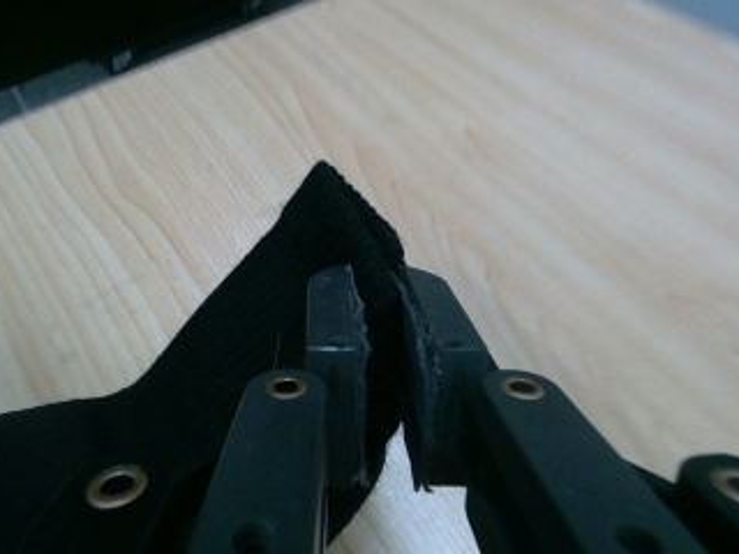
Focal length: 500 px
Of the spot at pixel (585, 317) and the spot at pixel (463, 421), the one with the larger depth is the spot at pixel (585, 317).
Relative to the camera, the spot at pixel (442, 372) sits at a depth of 3.0 inches.
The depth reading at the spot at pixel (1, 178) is 9.5 inches.
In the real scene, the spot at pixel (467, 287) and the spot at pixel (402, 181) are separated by 2.6 inches, point to point.
